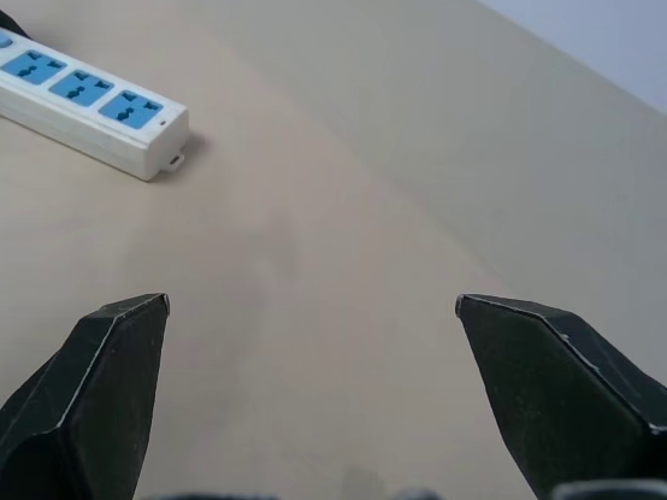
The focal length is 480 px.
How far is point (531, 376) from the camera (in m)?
0.078
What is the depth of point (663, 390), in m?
0.062
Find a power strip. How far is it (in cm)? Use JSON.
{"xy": [119, 122], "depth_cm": 32.4}
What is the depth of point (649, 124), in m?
0.549
